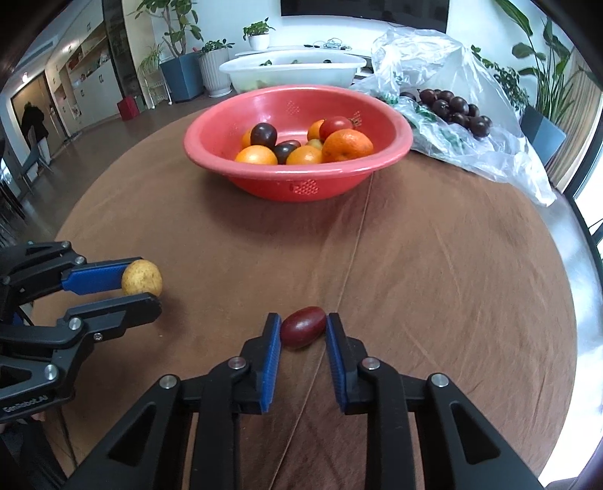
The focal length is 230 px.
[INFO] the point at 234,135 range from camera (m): 0.211
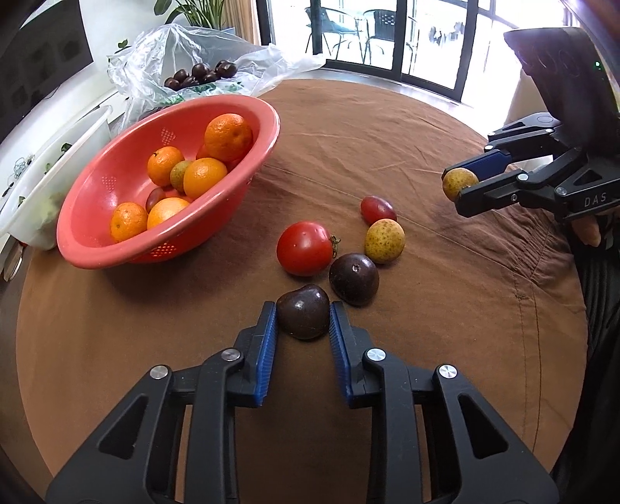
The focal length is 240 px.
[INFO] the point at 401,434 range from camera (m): 0.041
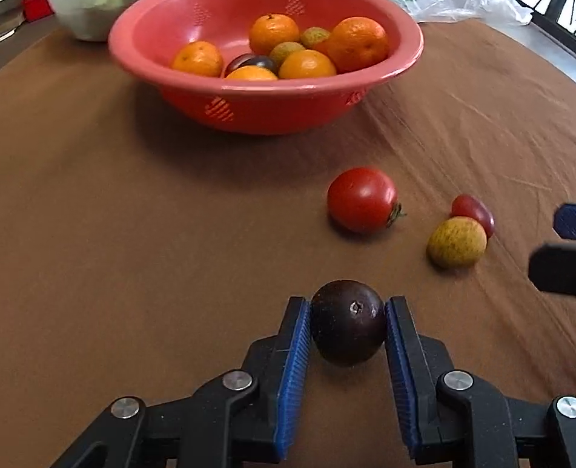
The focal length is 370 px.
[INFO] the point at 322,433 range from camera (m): 0.127
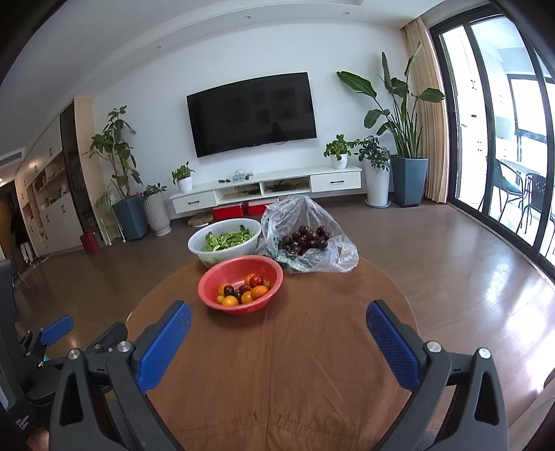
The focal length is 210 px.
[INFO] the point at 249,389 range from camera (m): 0.276
